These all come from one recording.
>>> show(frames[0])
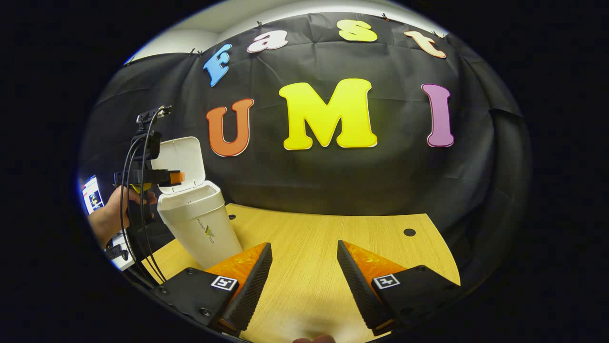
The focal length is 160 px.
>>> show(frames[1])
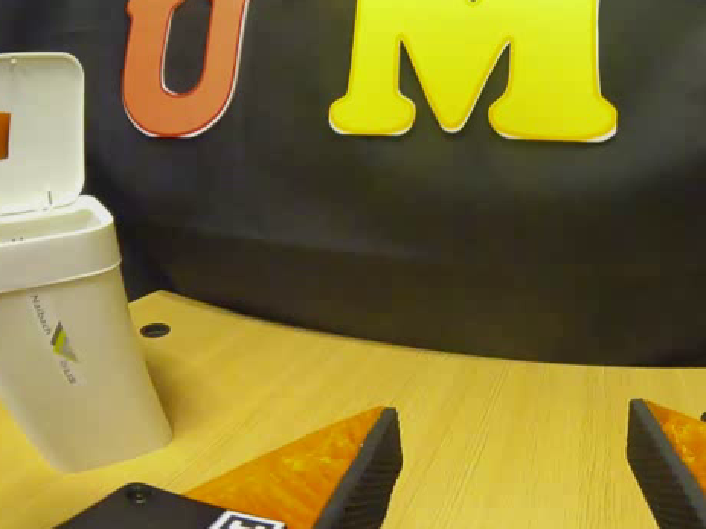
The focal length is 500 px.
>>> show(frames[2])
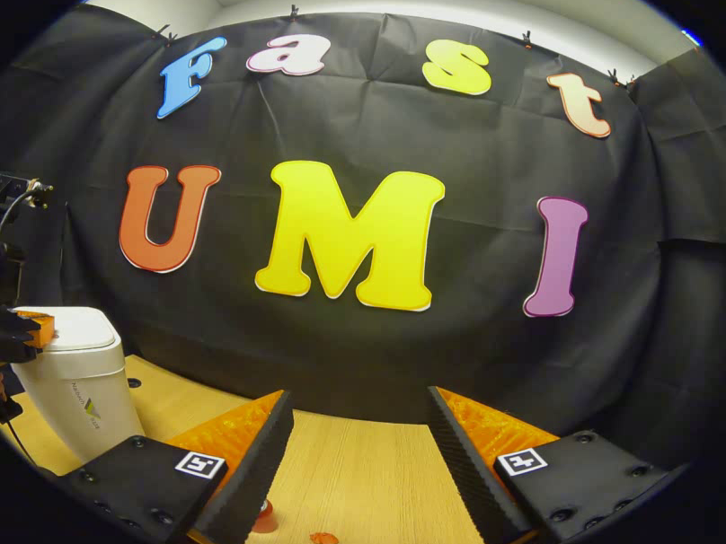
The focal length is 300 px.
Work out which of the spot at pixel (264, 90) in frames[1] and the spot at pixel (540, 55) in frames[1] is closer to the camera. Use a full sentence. Of the spot at pixel (264, 90) in frames[1] and the spot at pixel (540, 55) in frames[1], the lower depth value goes to the spot at pixel (540, 55) in frames[1].
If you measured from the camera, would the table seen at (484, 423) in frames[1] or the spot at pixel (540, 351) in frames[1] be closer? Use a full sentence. Weighing the table seen at (484, 423) in frames[1] against the spot at pixel (540, 351) in frames[1] for camera distance, the nearer is the table seen at (484, 423) in frames[1].
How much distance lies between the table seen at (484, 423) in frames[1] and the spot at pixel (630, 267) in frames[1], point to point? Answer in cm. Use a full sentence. The segment joining the table seen at (484, 423) in frames[1] and the spot at pixel (630, 267) in frames[1] has a length of 27.8 cm.
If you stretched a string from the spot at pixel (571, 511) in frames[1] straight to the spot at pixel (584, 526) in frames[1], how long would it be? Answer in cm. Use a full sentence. The real-world distance between the spot at pixel (571, 511) in frames[1] and the spot at pixel (584, 526) in frames[1] is approximately 2.5 cm.
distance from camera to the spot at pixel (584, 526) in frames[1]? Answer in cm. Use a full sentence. The estimated depth of the spot at pixel (584, 526) in frames[1] from the camera is 35.3 cm.
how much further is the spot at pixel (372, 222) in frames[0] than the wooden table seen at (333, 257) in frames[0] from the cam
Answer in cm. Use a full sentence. The additional distance from the camera to the spot at pixel (372, 222) in frames[0], beyond the wooden table seen at (333, 257) in frames[0], is 16.1 cm.
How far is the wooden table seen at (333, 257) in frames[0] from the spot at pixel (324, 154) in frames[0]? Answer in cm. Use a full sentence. The vector from the wooden table seen at (333, 257) in frames[0] to the spot at pixel (324, 154) in frames[0] has a length of 41.6 cm.
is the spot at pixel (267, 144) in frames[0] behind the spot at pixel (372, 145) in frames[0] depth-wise yes
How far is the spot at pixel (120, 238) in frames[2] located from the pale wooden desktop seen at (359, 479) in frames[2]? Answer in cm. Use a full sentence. distance from the spot at pixel (120, 238) in frames[2] to the pale wooden desktop seen at (359, 479) in frames[2] is roughly 85.0 cm
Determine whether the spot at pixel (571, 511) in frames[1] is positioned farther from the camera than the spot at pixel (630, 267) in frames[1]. no
